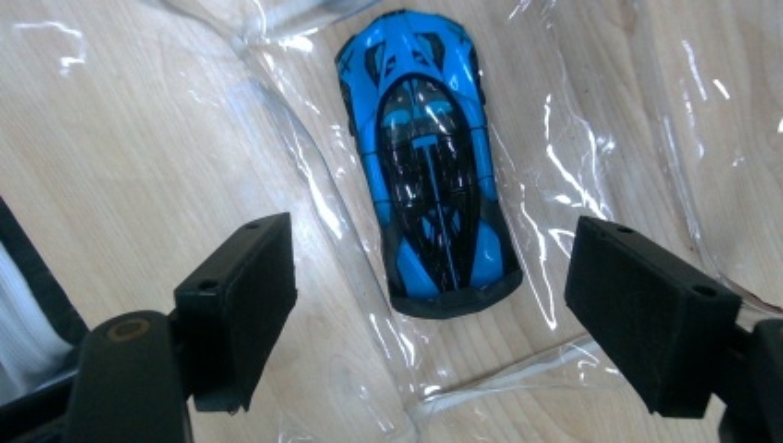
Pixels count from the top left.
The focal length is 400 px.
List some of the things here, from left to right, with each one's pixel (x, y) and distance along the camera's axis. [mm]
gray black fabric item: [41, 329]; 239 mm
blue toy car: [412, 96]; 190 mm
clear plastic bag: [595, 109]; 218 mm

